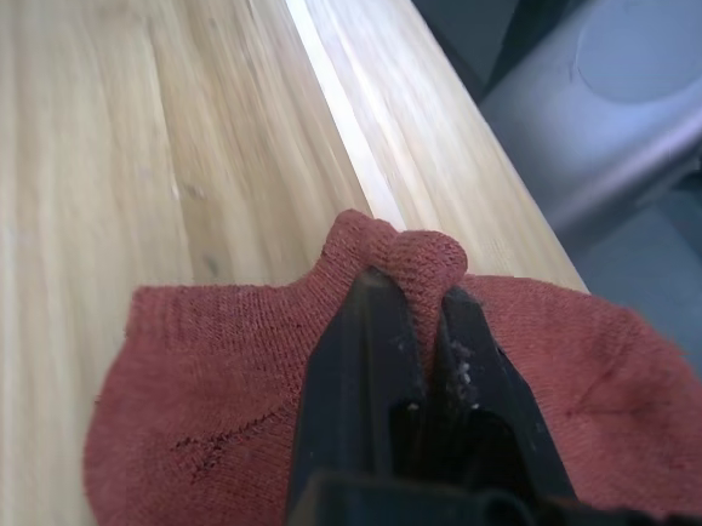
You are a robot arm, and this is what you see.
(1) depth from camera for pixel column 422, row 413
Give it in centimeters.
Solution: Close to 6.5 cm.
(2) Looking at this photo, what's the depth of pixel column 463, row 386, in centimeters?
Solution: It's about 6.5 cm away.
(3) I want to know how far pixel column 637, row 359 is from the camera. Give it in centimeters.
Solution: Looks like 10.4 cm.
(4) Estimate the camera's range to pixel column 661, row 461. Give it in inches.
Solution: The depth is 3.9 in.
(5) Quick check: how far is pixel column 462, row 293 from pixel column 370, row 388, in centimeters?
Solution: Best guess: 2.7 cm.
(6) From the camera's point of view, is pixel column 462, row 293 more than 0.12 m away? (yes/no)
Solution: No.
